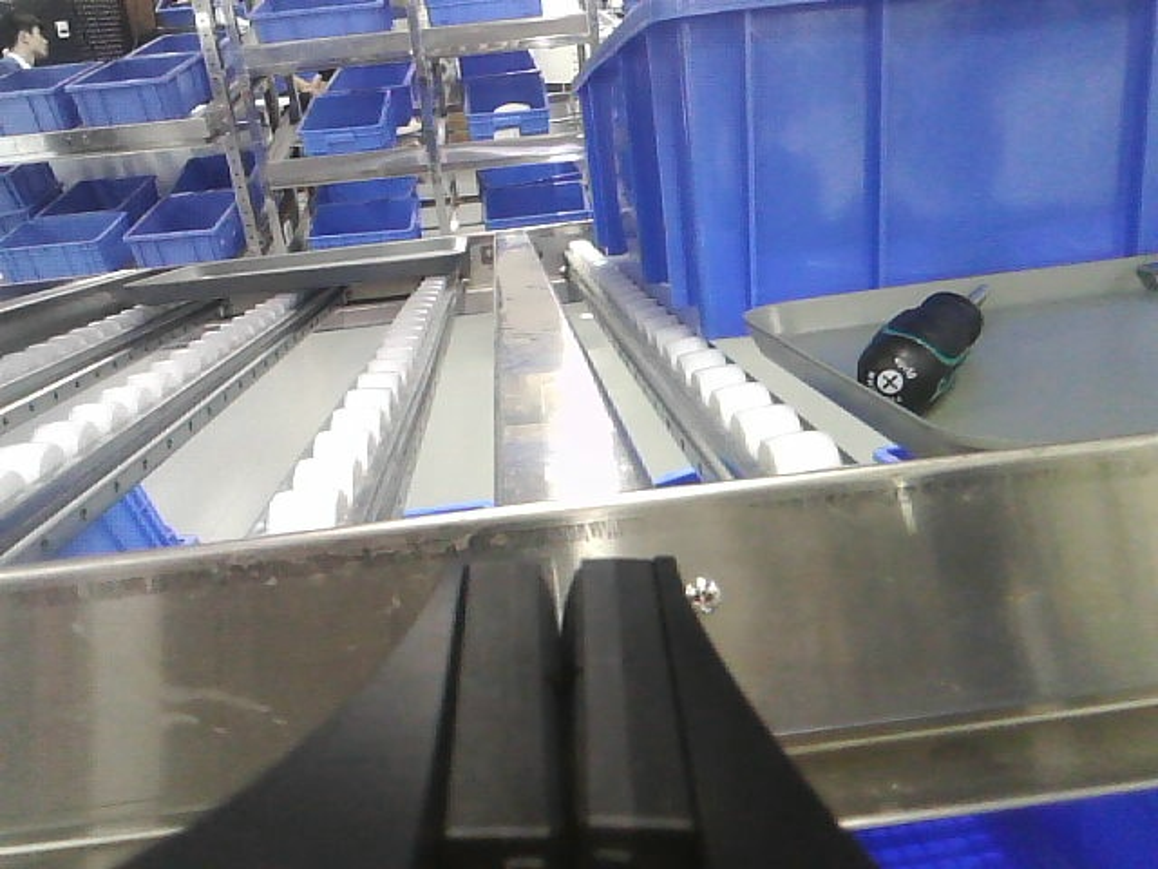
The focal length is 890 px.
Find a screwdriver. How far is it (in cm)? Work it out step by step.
Pixel: (911, 361)
Endpoints: (892, 317), (965, 358)
Span in the image = √((965 - 892)² + (358 - 317)²) = 84 px
Physical span ≈ 2.8 cm
Depth = focal length × physical span / span in the image = 890 × 2.8 / 84 = 29.7 cm
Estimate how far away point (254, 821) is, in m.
0.068
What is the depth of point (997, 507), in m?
0.202
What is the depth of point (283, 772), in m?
0.075
